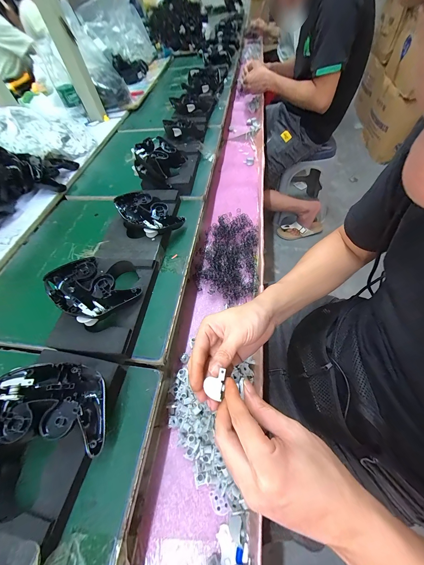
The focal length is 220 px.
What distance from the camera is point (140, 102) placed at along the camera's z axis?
101.1cm

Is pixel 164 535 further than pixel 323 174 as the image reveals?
No

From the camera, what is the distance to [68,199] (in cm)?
63.2

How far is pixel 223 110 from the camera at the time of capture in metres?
0.90

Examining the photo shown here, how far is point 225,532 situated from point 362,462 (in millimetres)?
224

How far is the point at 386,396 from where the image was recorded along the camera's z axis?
30.0 centimetres

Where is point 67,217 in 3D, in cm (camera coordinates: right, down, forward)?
(-36.4, -16.5, 56.7)

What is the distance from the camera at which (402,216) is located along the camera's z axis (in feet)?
0.81

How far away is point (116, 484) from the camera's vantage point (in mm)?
263

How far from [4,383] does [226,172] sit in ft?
2.61

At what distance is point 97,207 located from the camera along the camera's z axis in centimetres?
59.0

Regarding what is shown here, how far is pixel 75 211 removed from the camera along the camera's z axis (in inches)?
22.99

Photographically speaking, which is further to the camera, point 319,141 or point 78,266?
point 319,141

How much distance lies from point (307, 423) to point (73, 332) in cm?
41.9

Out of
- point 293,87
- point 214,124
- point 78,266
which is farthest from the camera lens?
point 293,87

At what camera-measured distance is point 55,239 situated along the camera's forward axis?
0.53 m

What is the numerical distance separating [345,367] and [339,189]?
1.68 meters

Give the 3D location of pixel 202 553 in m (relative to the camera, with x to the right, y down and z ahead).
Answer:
(-0.013, 0.353, 0.293)

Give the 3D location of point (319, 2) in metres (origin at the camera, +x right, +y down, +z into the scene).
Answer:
(0.362, -0.937, 0.753)

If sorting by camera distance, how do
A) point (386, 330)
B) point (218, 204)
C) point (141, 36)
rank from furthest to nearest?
point (141, 36) > point (218, 204) > point (386, 330)

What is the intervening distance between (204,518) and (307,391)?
0.862 ft

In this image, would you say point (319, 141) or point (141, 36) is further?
point (141, 36)

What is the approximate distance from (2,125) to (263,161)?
785 mm
